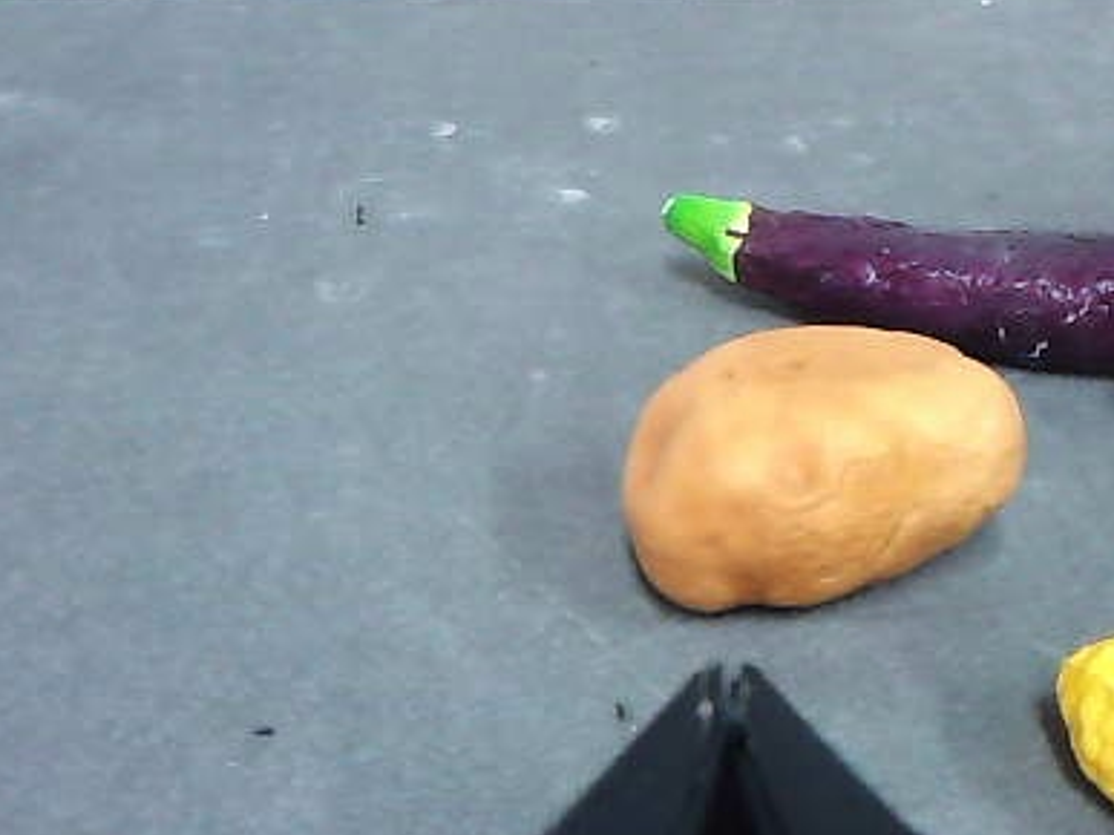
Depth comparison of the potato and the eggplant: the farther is the eggplant.
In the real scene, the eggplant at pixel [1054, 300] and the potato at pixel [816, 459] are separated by 13.7 centimetres, point to point.
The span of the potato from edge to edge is 6.1 centimetres.
